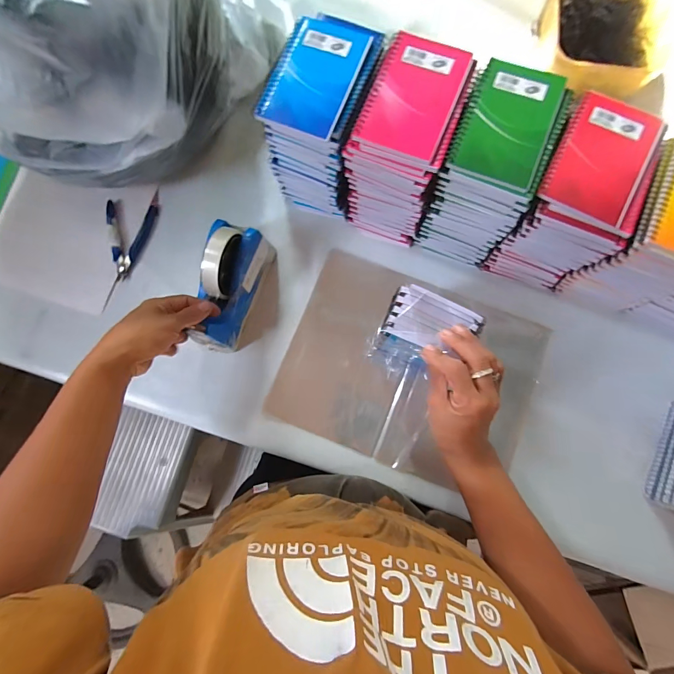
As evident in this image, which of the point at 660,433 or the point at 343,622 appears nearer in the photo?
the point at 343,622

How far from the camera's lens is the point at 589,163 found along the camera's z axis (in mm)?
342

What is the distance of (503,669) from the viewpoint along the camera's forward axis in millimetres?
195

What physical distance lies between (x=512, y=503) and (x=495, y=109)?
38.0 cm

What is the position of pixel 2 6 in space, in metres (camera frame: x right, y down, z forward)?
(-0.230, -0.227, 0.241)

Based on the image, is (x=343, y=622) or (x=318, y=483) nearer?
(x=343, y=622)

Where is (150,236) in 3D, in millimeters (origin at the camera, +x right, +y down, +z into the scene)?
(-276, -150, 519)

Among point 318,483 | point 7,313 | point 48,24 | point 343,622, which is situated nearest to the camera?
point 343,622

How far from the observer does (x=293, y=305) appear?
1.647ft

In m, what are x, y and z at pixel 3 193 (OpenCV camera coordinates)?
(-0.520, -0.223, 0.545)

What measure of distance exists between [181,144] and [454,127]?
0.345m

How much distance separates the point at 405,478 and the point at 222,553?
0.888ft

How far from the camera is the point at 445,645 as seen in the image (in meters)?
0.198

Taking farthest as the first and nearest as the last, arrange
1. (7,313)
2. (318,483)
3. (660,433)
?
1. (7,313)
2. (660,433)
3. (318,483)

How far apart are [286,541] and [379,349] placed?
0.934ft

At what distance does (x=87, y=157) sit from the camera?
39.8 centimetres

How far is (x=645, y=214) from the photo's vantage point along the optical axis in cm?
34.5

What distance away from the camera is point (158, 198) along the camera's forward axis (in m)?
0.533

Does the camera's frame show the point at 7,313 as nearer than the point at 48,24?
No

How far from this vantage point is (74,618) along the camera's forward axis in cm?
21.3

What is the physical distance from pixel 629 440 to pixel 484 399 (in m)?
0.299

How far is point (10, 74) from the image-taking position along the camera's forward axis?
282mm

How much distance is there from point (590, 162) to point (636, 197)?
56 millimetres
